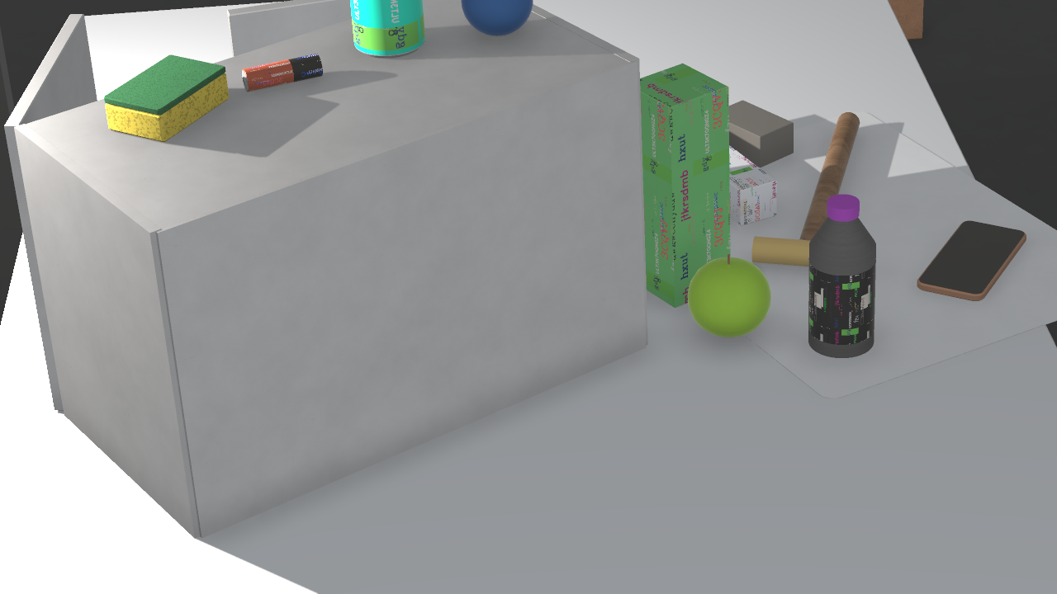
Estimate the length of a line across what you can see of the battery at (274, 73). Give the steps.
True size ≈ 7.3 cm
Edge pixels: (242, 80), (321, 64)
Size in the image = √((321 − 242)² + (80 − 64)²) = 81 px
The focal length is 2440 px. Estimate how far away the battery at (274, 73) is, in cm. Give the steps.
Distance from the camera = focal length × true size ÷ size in the image = 2440 × 7.3 ÷ 81 = 219.9 cm
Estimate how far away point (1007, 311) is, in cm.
237.7
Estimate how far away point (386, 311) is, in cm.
214.3
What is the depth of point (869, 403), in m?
2.250
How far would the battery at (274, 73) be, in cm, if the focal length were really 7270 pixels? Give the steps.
Distance from the camera = focal length × true size ÷ size in the image = 7270 × 7.3 ÷ 81 = 655.2 cm
